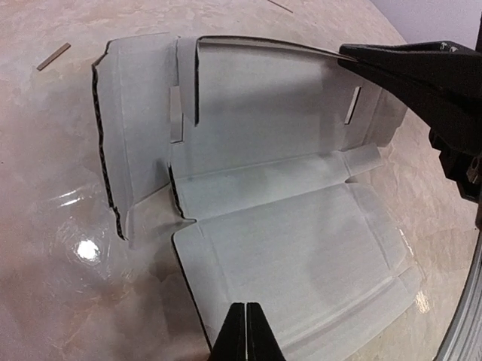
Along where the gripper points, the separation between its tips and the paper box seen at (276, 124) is 0.08 m.
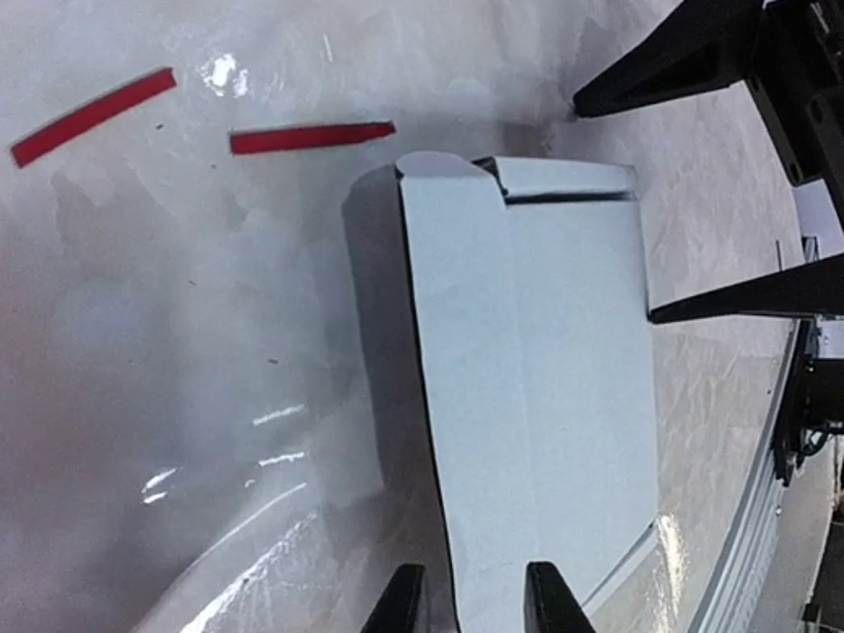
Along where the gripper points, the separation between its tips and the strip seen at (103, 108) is 0.03 m.
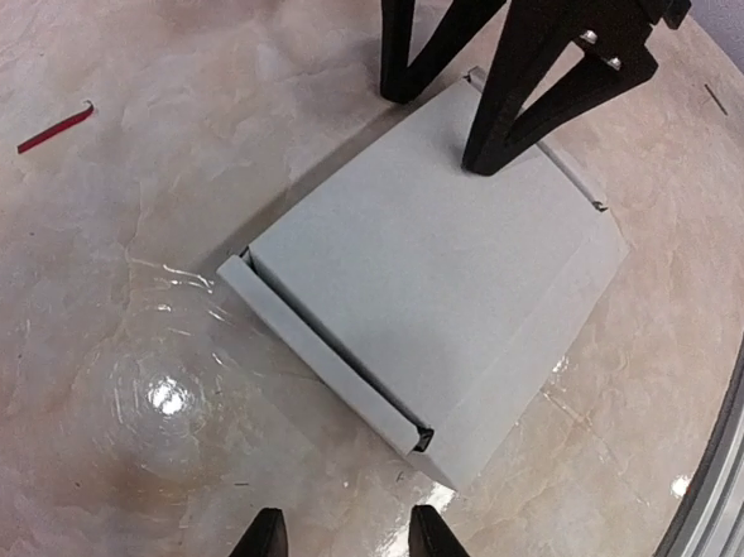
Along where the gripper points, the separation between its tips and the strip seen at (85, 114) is 0.12 m.
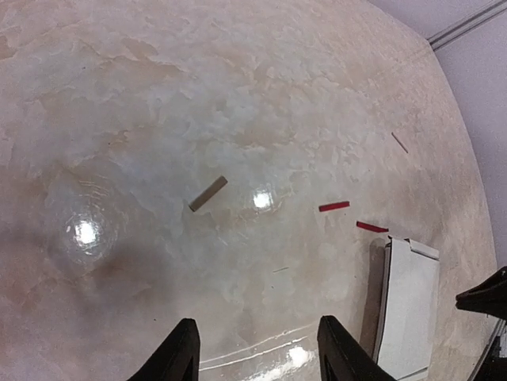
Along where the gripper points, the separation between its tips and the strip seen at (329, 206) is 0.13 m.
